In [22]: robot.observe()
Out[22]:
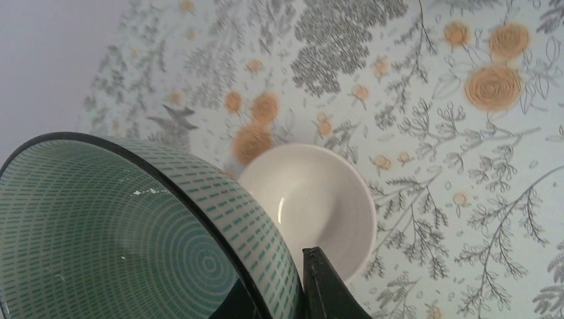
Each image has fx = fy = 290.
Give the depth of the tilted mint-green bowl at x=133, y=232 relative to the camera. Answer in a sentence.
The range from the camera to the tilted mint-green bowl at x=133, y=232 is 12.4 centimetres.

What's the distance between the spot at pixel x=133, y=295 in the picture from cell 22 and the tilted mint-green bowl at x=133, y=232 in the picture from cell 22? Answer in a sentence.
The 3D distance between the spot at pixel x=133, y=295 in the picture from cell 22 and the tilted mint-green bowl at x=133, y=232 in the picture from cell 22 comes to 2.7 centimetres.

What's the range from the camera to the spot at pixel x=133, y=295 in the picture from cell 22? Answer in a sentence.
The distance between the camera and the spot at pixel x=133, y=295 in the picture from cell 22 comes out to 12.3 centimetres.

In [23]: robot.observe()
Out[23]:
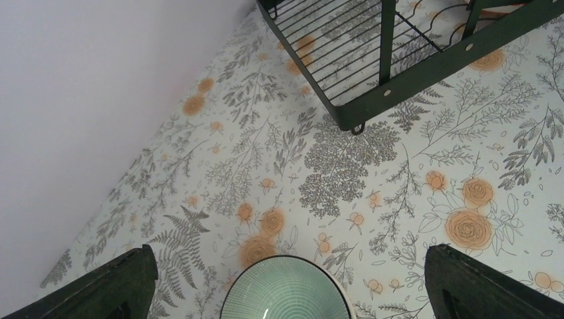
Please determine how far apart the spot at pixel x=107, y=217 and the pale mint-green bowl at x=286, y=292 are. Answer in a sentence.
distance from the spot at pixel x=107, y=217 to the pale mint-green bowl at x=286, y=292 is roughly 30.4 centimetres

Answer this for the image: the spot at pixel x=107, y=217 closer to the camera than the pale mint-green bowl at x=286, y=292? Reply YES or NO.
NO

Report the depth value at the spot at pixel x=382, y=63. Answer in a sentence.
The photo places the spot at pixel x=382, y=63 at a depth of 27.1 centimetres.

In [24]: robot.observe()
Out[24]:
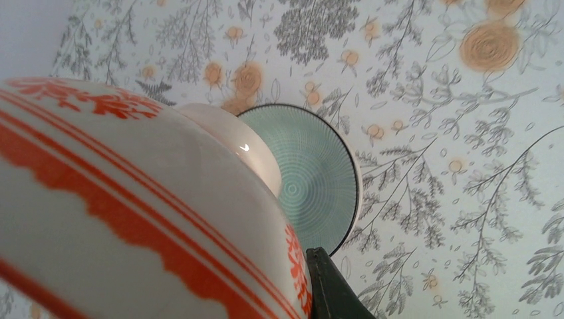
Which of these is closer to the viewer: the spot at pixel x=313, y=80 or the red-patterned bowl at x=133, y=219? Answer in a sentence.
The spot at pixel x=313, y=80 and the red-patterned bowl at x=133, y=219 differ in depth, and the closer of them is the red-patterned bowl at x=133, y=219.

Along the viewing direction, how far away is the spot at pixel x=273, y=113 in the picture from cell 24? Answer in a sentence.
In camera coordinates, the spot at pixel x=273, y=113 in the picture from cell 24 has a depth of 19.5 centimetres.

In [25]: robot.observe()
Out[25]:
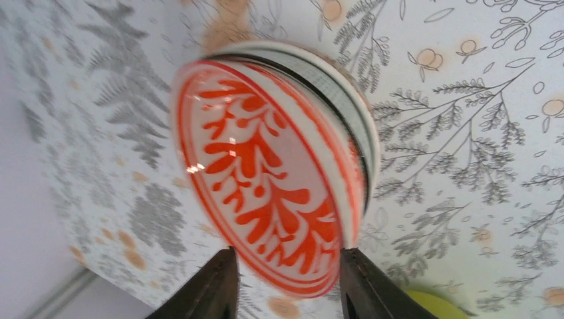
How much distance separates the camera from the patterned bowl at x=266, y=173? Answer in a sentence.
Looking through the camera, the patterned bowl at x=266, y=173 is about 18.1 centimetres away.

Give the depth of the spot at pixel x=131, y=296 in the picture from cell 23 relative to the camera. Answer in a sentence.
The z-distance from the camera to the spot at pixel x=131, y=296 in the picture from cell 23 is 8.2 centimetres.

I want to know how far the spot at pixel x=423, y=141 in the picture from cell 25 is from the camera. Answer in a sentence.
The distance between the camera and the spot at pixel x=423, y=141 in the picture from cell 25 comes out to 18.5 centimetres.

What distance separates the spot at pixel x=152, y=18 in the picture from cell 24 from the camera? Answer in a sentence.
The estimated depth of the spot at pixel x=152, y=18 in the picture from cell 24 from the camera is 31.3 centimetres.

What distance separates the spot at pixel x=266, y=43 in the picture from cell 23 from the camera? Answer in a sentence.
The distance from the camera to the spot at pixel x=266, y=43 in the picture from cell 23 is 47.5 centimetres.

